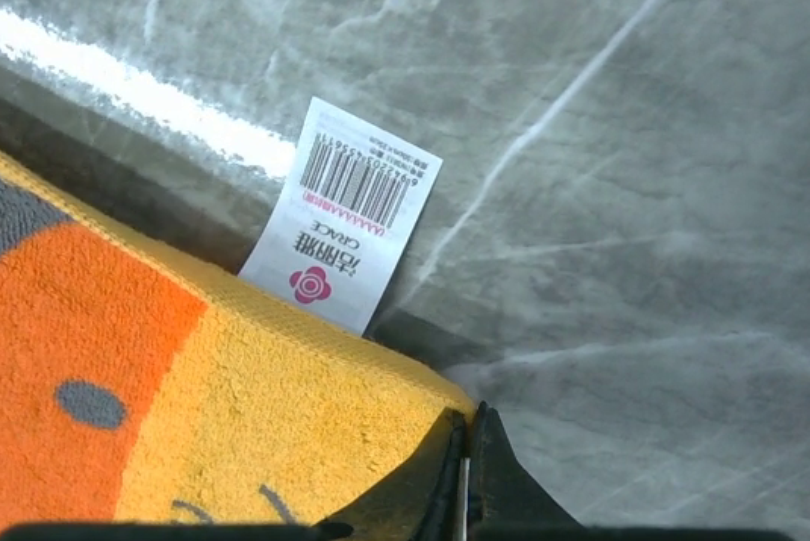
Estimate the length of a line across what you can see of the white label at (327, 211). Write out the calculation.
True size ≈ 3.0 cm
Endpoints: (282, 191), (403, 246)
Size in pixels = √((403 - 282)² + (246 - 191)²) = 133 px
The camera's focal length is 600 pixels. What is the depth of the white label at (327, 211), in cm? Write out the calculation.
Distance = focal length · true size / size in pixels = 600 · 3.0 / 133 = 13.5 cm
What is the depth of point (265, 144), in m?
0.130
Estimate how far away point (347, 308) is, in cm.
15.1
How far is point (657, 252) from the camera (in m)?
0.138
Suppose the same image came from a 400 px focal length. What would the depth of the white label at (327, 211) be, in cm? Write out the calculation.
Distance = focal length · true size / size in pixels = 400 · 3.0 / 133 = 9.0 cm
